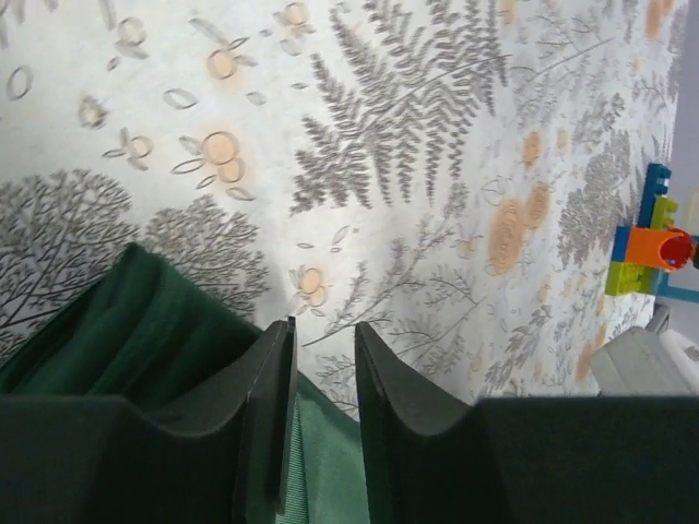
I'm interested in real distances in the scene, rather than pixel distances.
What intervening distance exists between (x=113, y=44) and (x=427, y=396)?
0.111 m

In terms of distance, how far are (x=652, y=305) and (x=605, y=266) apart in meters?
0.215

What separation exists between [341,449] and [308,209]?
10.6 cm

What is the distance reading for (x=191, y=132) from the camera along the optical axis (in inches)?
5.24

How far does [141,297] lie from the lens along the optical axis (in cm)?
12.6

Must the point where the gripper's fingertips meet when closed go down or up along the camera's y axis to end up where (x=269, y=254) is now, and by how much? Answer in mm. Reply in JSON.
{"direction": "up", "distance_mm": 23}

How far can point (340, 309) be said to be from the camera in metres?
0.190

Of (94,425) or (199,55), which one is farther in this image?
(199,55)

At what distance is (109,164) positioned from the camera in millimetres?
118

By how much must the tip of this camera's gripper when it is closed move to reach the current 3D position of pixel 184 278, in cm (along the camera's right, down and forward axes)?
(-4.0, -1.5, -1.1)

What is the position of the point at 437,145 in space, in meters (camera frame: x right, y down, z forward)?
(0.040, -0.053, 0.218)

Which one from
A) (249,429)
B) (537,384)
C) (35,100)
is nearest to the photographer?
(249,429)

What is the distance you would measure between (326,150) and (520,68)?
15.1cm

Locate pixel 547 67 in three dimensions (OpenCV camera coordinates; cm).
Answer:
(11.7, -11.6, 28.4)

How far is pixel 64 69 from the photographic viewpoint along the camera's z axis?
108 millimetres

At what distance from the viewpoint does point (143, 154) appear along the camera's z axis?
0.124m

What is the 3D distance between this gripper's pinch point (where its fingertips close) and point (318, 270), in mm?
33

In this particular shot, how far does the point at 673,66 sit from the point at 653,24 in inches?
3.45

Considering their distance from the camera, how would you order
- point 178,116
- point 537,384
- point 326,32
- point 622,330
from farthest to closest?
point 622,330, point 537,384, point 326,32, point 178,116

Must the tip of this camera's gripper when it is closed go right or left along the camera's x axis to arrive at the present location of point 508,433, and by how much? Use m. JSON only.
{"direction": "right", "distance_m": 0.020}

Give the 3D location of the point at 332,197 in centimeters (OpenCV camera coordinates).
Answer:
(-0.7, -2.4, 17.7)

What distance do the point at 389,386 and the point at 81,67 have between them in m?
0.103

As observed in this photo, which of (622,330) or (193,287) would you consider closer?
(193,287)

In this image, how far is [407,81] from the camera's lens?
0.196 metres

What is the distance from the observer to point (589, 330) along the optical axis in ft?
1.405

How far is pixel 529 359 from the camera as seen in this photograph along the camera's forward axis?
339 mm
